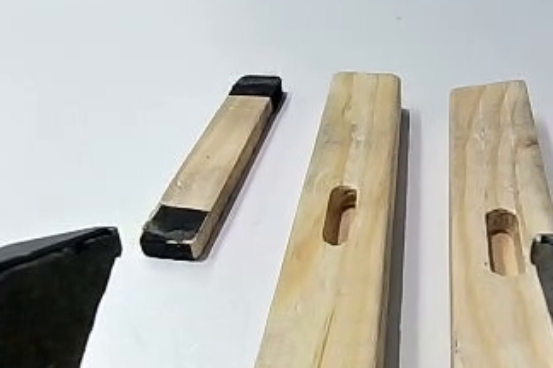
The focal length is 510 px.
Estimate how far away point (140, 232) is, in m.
0.20
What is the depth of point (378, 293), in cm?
15.7
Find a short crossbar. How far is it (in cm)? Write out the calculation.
Location: (215, 162)
Endpoints: (189, 153), (243, 182)
Size in pixels = sqrt((243 - 189)^2 + (182 - 153)^2) = 61 px
Real size ≈ 2.8 cm
Depth = focal length * real size / size in pixels = 510 * 2.8 / 61 = 23.4 cm
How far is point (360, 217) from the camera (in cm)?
18.4
